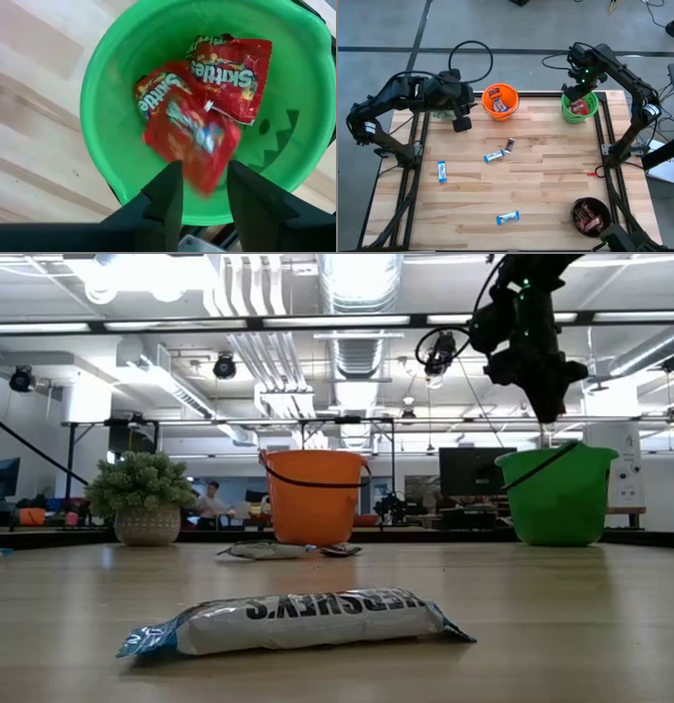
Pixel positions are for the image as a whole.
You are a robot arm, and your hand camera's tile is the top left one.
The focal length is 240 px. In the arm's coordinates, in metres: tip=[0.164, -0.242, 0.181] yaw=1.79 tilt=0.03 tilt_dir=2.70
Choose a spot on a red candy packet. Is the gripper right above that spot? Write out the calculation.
Red candy packet: at (193, 141)
Going straight down, the gripper lands at: (199, 119)
Offset right in the picture ≈ -0.005 m
Offset up in the picture ≈ -0.017 m
Picture right, in the arm's axes = (cos(yaw), sin(yaw)) = (cos(1.79), sin(1.79)) = (-0.217, 0.976)
Picture up, in the arm's axes = (-sin(yaw), cos(yaw)) = (-0.976, -0.217)
Move = offset right × picture right + offset up × picture up = -0.005 × (-0.217, 0.976) + (-0.017) × (-0.976, -0.217) = (0.018, -0.001) m
Goal = tip + move = (0.164, -0.242) + (0.018, -0.001) = (0.182, -0.243) m
Distance to move = √(0.018² + (-0.001)²) = 0.018 m
Lined up (within 0.02 m)? 0.018 < 0.02, so yes
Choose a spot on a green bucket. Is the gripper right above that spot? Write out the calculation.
Green bucket: at (308, 97)
Going straight down, the gripper lands at: (199, 119)
Offset right in the picture ≈ 0.079 m
Offset up in the picture ≈ 0.020 m
Picture right, in the arm's axes = (cos(yaw), sin(yaw)) = (cos(1.79), sin(1.79)) = (-0.217, 0.976)
Picture up, in the arm's axes = (-sin(yaw), cos(yaw)) = (-0.976, -0.217)
Move = offset right × picture right + offset up × picture up = 0.079 × (-0.217, 0.976) + 0.020 × (-0.976, -0.217) = (-0.037, 0.073) m
Goal = tip + move = (0.164, -0.242) + (-0.037, 0.073) = (0.127, -0.169) m
Distance to move = √((-0.037)² + 0.073²) = 0.082 m
Lined up (within 0.02 m)? 0.082 ≥ 0.02, so no
